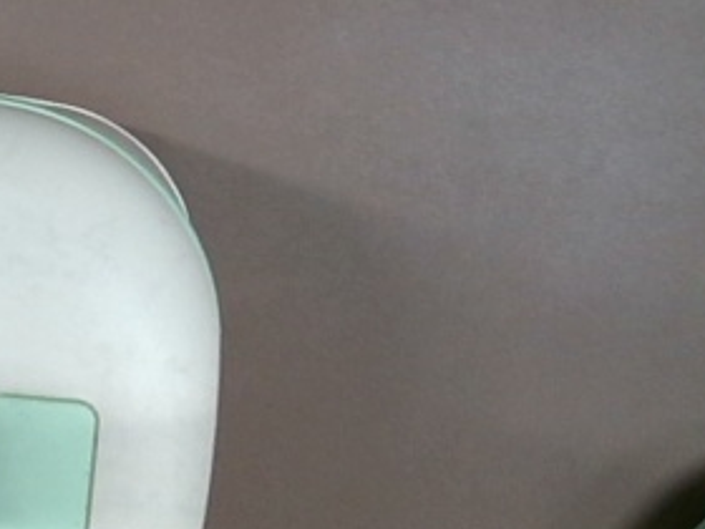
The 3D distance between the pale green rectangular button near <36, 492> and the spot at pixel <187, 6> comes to 22.0 cm.
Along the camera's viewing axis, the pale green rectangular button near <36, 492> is 19.9 cm out.
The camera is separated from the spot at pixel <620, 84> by 40.0 cm.
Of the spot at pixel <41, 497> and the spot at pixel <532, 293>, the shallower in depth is the spot at pixel <41, 497>.
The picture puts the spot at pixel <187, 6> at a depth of 36.3 cm.
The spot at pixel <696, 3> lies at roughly 39.9 cm from the camera.
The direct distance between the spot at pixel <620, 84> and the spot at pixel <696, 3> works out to 4.2 cm.
